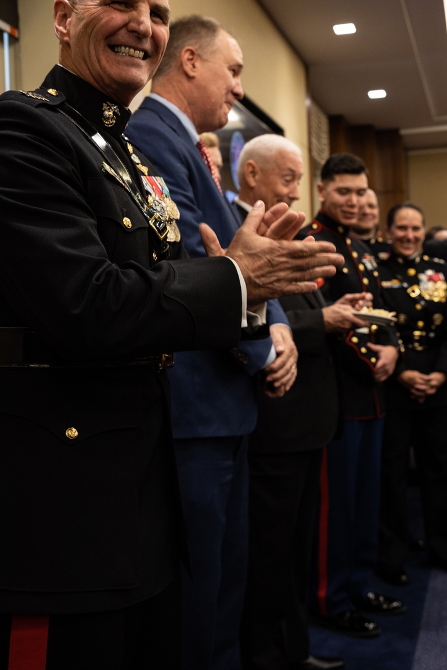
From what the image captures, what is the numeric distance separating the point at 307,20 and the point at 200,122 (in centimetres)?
390

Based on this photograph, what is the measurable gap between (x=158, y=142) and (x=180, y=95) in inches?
8.8

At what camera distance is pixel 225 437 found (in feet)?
4.91

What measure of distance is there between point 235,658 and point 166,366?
1588 mm

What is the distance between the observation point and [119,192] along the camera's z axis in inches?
41.2

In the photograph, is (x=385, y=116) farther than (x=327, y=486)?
Yes

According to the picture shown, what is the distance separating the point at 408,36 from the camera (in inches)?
215

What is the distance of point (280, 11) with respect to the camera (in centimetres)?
495

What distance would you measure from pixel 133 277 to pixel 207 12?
3.19 meters

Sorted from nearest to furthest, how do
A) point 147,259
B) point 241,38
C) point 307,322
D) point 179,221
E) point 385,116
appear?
point 147,259, point 179,221, point 307,322, point 241,38, point 385,116

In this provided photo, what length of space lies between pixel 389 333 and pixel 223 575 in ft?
4.61

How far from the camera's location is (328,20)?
5.14m

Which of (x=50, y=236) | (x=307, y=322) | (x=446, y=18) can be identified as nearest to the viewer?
(x=50, y=236)

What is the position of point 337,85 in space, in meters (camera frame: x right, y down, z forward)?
(1.04, -2.27, 6.63)

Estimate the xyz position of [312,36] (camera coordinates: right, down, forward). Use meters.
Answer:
(0.66, -2.23, 5.44)

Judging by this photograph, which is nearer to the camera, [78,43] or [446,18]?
[78,43]

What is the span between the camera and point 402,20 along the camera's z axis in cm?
517

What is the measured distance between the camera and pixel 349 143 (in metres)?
8.11

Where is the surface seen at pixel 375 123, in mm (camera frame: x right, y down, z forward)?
(1695, -2356, 8120)

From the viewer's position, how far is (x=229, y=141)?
165 inches

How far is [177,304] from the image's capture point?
37.3 inches

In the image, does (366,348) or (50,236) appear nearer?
(50,236)

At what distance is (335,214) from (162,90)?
1.08 meters
